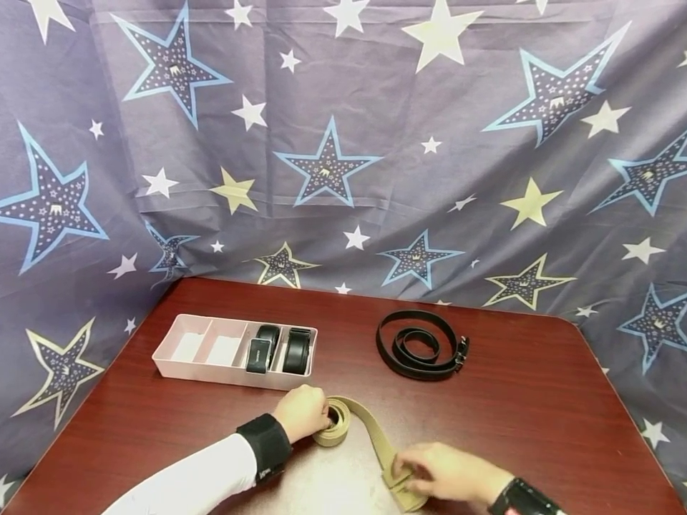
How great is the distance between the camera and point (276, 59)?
1.758 feet

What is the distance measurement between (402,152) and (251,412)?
59.3 centimetres

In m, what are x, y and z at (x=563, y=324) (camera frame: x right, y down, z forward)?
(0.524, 0.179, 0.857)

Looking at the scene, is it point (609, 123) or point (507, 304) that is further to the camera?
point (507, 304)

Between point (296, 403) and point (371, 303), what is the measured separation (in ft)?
1.354

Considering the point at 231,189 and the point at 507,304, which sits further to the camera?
the point at 507,304

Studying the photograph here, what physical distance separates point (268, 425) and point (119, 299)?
405 mm

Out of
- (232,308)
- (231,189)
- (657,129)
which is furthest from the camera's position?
(232,308)

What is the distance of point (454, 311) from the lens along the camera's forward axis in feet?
2.885

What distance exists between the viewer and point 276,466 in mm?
465

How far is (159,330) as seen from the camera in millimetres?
725

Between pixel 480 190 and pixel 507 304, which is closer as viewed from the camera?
pixel 480 190

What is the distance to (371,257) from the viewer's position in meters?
0.827

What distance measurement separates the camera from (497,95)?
0.565 meters

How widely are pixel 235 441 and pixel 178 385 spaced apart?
27.8cm

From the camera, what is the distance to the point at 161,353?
64.2cm

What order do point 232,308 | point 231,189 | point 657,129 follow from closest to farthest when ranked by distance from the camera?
point 657,129 < point 231,189 < point 232,308

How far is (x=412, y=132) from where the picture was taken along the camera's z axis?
632 millimetres

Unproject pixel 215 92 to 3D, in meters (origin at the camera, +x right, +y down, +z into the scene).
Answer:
(-0.218, -0.312, 0.584)

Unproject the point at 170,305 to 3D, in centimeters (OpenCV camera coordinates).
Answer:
(-39.8, 12.4, 78.9)

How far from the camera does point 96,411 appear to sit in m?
0.596

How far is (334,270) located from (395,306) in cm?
18.7

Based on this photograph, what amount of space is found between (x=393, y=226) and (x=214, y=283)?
479 mm
